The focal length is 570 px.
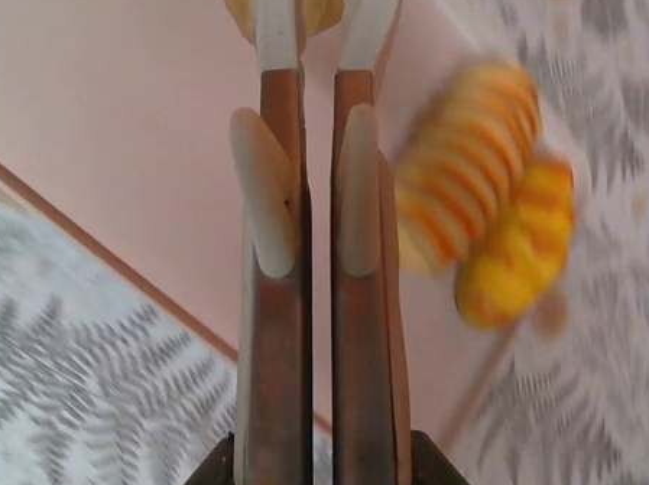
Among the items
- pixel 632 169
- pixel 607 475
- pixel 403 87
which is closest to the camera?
pixel 403 87

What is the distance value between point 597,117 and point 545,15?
8.6 centimetres

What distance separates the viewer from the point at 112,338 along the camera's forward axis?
262 mm

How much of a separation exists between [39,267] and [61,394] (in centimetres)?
5.9

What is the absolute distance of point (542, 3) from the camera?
1.372 feet

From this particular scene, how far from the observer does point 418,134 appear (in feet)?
1.15

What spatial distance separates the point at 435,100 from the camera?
1.189 ft

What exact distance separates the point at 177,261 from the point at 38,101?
0.10 m

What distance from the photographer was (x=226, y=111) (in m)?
0.30

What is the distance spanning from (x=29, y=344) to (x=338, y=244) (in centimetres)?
21.8

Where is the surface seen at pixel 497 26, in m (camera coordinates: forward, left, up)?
(0.396, -0.119, 0.148)

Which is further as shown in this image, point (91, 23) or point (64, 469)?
point (91, 23)

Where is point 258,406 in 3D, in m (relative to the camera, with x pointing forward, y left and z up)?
(0.071, 0.009, -0.021)

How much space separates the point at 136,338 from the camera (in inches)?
10.52

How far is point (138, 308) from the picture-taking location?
26.9 cm

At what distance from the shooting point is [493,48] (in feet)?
1.28

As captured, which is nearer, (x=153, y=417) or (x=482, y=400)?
(x=153, y=417)

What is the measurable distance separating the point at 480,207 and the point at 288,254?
0.26 meters

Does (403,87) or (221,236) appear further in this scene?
(403,87)

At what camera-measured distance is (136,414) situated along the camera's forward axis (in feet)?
0.87

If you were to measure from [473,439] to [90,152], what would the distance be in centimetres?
28.3

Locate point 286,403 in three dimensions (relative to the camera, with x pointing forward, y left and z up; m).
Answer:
(0.071, 0.005, -0.021)

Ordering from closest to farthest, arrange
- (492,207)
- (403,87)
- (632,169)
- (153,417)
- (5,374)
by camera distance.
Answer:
(5,374) → (153,417) → (492,207) → (403,87) → (632,169)
